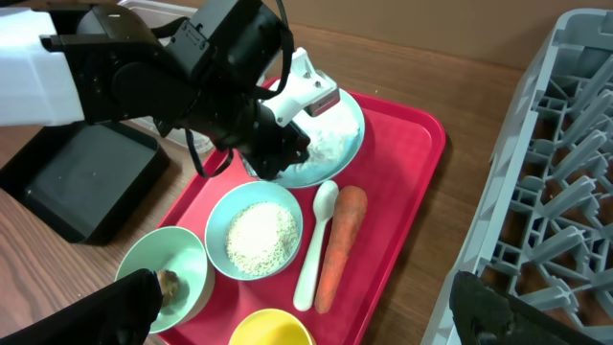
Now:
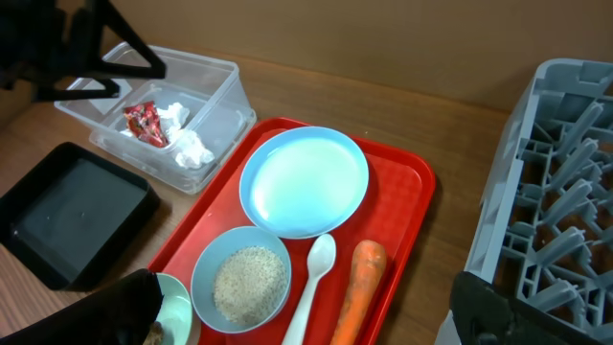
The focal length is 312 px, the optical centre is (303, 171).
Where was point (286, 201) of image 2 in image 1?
hidden
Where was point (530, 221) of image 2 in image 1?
[539, 175]
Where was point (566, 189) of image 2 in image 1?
[577, 144]
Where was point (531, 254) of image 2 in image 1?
[538, 207]
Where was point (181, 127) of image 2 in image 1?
hidden
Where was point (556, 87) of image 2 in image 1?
[575, 40]
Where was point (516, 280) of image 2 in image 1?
[523, 231]
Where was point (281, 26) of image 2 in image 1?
out of view
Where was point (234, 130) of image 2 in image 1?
hidden
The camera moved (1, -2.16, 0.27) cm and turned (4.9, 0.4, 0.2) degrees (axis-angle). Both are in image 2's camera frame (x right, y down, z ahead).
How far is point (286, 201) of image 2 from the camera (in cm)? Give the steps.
Match in image 1: hidden, so can't triangulate
Depth: about 44.1 cm
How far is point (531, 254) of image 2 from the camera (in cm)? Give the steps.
Match in image 1: (538, 207)
Lens distortion: small
With the camera's turn undone = (538, 207) rotated by (-4.9, -0.4, -0.2) degrees = (538, 233)
Parallax in y = 233 - 254 = -21 px
Pixels from centre = 233 - 171 = 62 px
Depth = (focal length * move down - pixels from centre * move ahead) / parallax = (312 * (-2.16) - 62 * 0.27) / (-21) = (-673.92 - 16.74) / (-21) = -690.66 / (-21) = 32.9 cm
